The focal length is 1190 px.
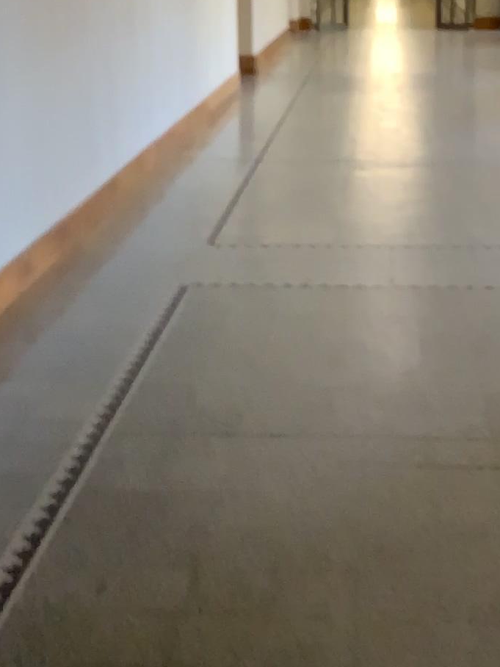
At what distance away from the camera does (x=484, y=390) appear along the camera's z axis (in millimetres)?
4086

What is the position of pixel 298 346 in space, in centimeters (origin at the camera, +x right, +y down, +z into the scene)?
(18, 5, 454)

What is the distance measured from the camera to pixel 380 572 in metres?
2.97

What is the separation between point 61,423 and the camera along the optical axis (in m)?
3.91

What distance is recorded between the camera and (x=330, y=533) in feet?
10.4

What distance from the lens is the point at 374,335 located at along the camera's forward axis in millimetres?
4644

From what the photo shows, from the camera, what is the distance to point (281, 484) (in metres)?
3.45

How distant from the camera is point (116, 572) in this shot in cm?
300

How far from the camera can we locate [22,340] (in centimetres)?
470

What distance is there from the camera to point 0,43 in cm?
472
